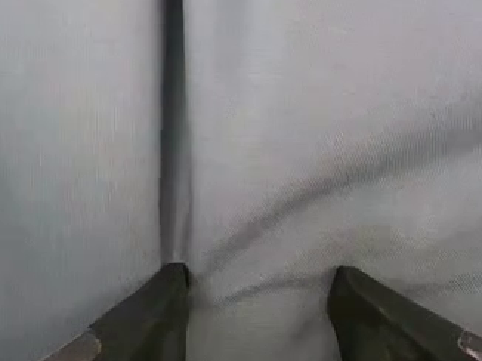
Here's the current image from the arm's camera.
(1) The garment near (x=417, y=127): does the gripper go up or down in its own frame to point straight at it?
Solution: up
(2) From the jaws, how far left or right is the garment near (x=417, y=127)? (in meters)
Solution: 0.033 to the right
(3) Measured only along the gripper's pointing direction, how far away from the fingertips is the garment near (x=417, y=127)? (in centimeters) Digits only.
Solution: 0.5
